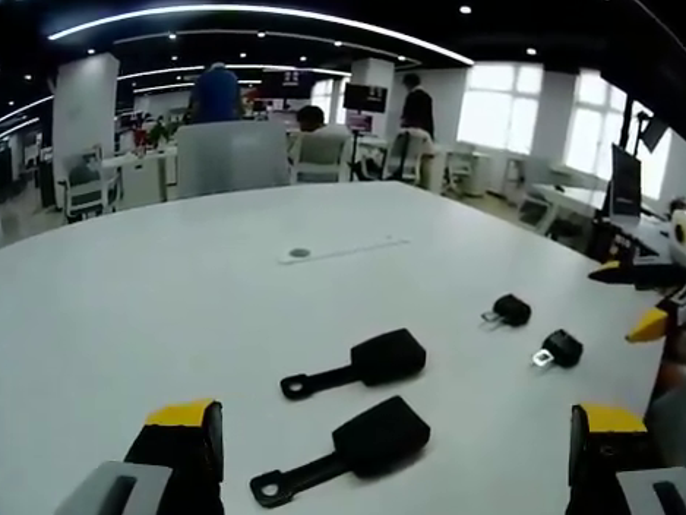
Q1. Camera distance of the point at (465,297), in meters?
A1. Maybe 0.47 m.

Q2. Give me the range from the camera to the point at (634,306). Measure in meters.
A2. Estimated at 0.43 m.

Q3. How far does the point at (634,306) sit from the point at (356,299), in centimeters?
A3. The distance is about 58 cm.

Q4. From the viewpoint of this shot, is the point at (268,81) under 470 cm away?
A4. yes

